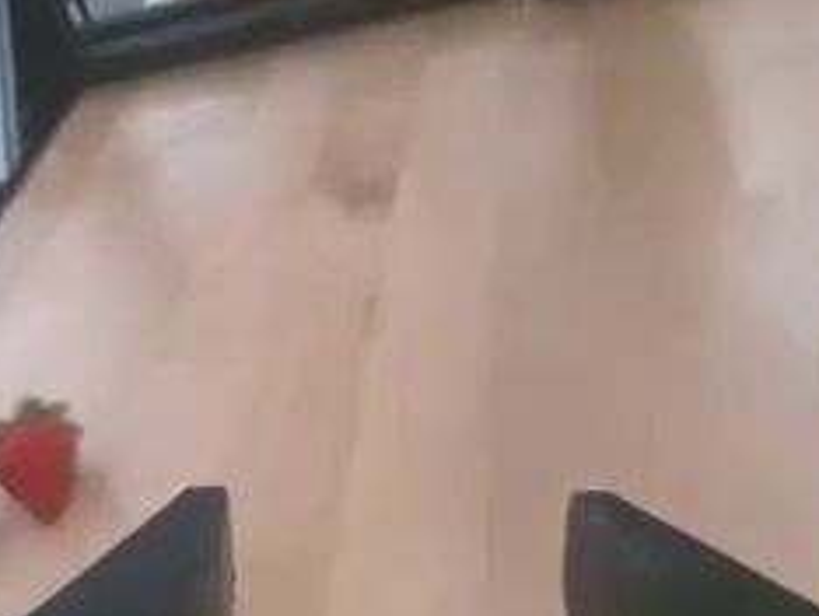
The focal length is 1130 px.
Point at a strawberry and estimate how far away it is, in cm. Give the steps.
Position in the image: (33, 446)
Endpoints: (7, 493), (76, 424)
Apparent size = sqrt((76 - 7)^2 + (493 - 424)^2) = 98 px
True size: about 3.5 cm
Distance = focal length * true size / apparent size = 1130 * 3.5 / 98 = 40.4 cm
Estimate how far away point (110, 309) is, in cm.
52.2
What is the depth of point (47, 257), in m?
0.584
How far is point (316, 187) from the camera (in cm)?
55.1
